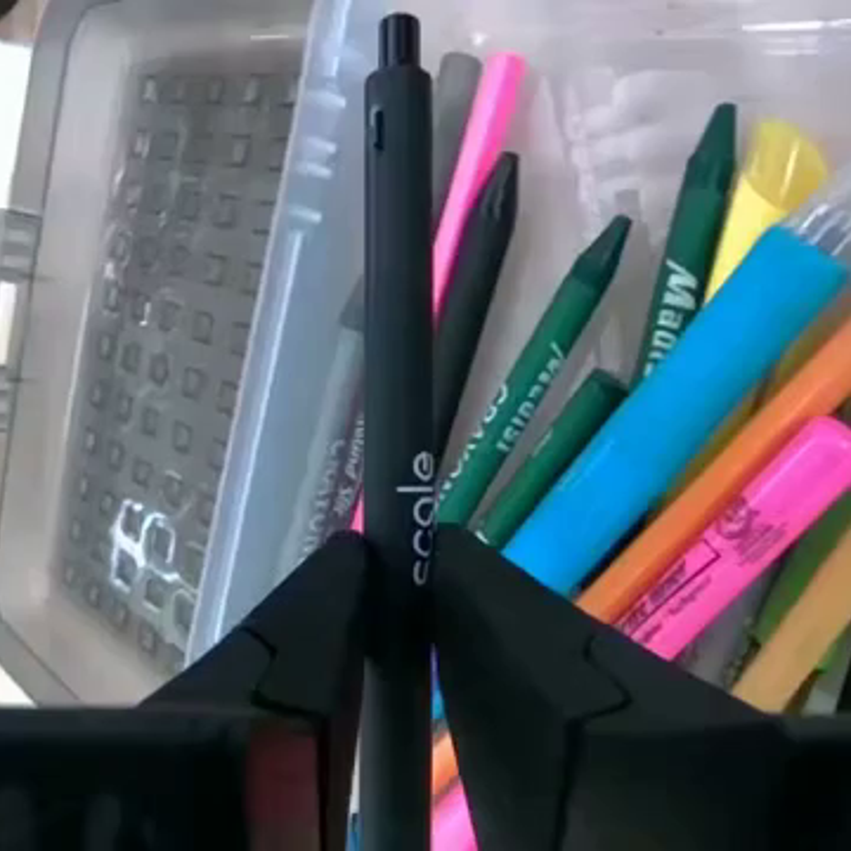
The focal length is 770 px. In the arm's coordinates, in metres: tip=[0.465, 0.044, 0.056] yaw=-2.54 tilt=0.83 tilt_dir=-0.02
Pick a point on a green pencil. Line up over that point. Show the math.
Green pencil: at (677, 270)
Where the gripper would land: (522, 554)
Gap right in the image ≈ 0.027 m
Gap up in the image ≈ 0.048 m
Image right, in the arm's axes = (cos(yaw), sin(yaw)) = (cos(-2.54), sin(-2.54)) = (-0.824, -0.566)
Image up, in the arm's axes = (-sin(yaw), cos(yaw)) = (0.566, -0.824)
Move = gap right × image right + gap up × image up = 0.027 × (-0.824, -0.566) + 0.048 × (0.566, -0.824) = (0.005, -0.055) m
Target = tip + move = (0.465, 0.044) + (0.005, -0.055) = (0.470, -0.011) m
Distance to move = √(0.005² + (-0.055)²) = 0.055 m
Already lined up (within 0.02 m)? 0.055 ≥ 0.02, so no
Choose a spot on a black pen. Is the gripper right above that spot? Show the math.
Black pen: at (395, 355)
Where the gripper would land: (522, 554)
Gap right in the image ≈ 0.007 m (measured parallel to the ground, though from here the point appears left of the landing spot)
Gap up in the image ≈ 0.028 m
Image right, in the arm's axes = (cos(yaw), sin(yaw)) = (cos(-2.54), sin(-2.54)) = (-0.824, -0.566)
Image up, in the arm's axes = (-sin(yaw), cos(yaw)) = (0.566, -0.824)
Move = gap right × image right + gap up × image up = 0.007 × (-0.824, -0.566) + 0.028 × (0.566, -0.824) = (0.010, -0.027) m
Target = tip + move = (0.465, 0.044) + (0.010, -0.027) = (0.475, 0.017) m
Distance to move = √(0.010² + (-0.027)²) = 0.029 m
Lined up (within 0.02 m)? 0.029 ≥ 0.02, so no
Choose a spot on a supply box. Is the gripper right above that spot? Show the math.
Supply box: at (159, 355)
Where the gripper would land: (522, 554)
Gap right in the image ≈ -0.133 m
Gap up in the image ≈ 0.056 m
Image right, in the arm's axes = (cos(yaw), sin(yaw)) = (cos(-2.54), sin(-2.54)) = (-0.824, -0.566)
Image up, in the arm's axes = (-sin(yaw), cos(yaw)) = (0.566, -0.824)
Move = gap right × image right + gap up × image up = -0.133 × (-0.824, -0.566) + 0.056 × (0.566, -0.824) = (0.141, 0.029) m
Target = tip + move = (0.465, 0.044) + (0.141, 0.029) = (0.606, 0.073) m
Distance to move = √(0.141² + 0.029²) = 0.144 m
Lined up (within 0.02 m)? 0.144 ≥ 0.02, so no
